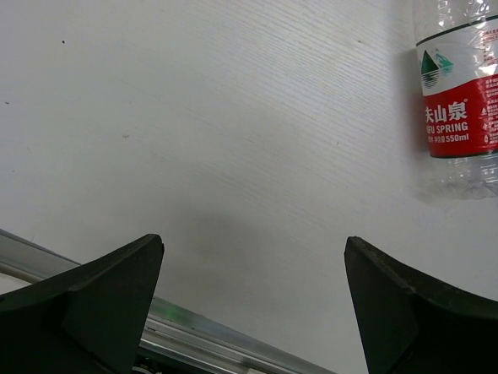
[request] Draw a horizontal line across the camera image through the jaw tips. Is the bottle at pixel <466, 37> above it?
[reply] Yes.
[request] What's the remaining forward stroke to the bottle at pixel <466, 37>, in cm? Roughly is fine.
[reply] 15 cm.
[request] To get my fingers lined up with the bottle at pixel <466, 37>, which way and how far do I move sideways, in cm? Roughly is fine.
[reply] Right 14 cm.
